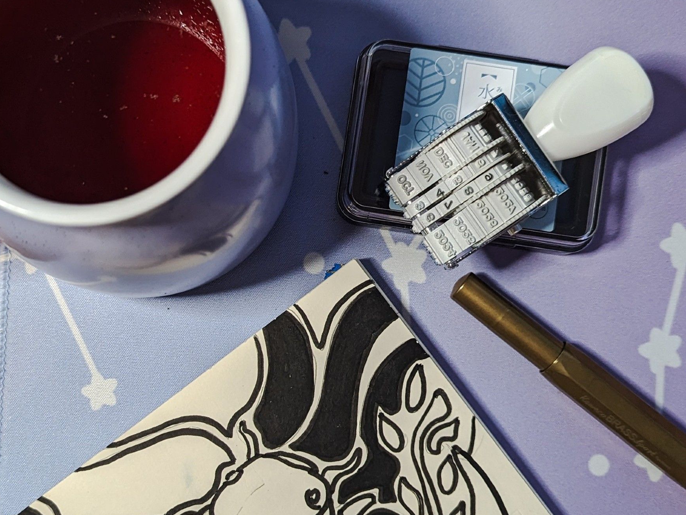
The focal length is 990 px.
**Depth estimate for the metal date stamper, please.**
26.3cm

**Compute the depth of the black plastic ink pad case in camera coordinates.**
27.6cm

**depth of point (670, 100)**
28.7cm

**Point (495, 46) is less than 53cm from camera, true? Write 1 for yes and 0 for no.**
1

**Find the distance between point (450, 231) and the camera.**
26.6cm

